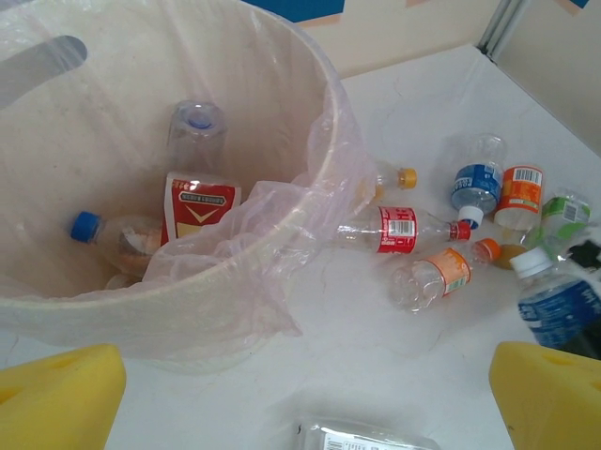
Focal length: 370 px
If this photo were rotated 180 degrees, which side of the white cap at pixel column 532, row 263 would the red-labelled bottle at pixel column 200, row 206 be on: right or left? Return JSON. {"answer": "right"}
For a vector drawn from the red-labelled bottle at pixel column 200, row 206 to the blue-capped bottle at pixel column 86, row 226 in image coordinates, does its horizontal component point left or right? Return JSON. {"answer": "left"}
Suppose the image is mirrored so that its top and bottom trade places. Is the blue-capped bottle at pixel column 86, row 226 then on the left or right side? Return JSON. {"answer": "left"}
To lose sight of the white cap at pixel column 532, row 263 as quickly as possible by panning, which way should the camera go, right or left? Return JSON. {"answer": "left"}
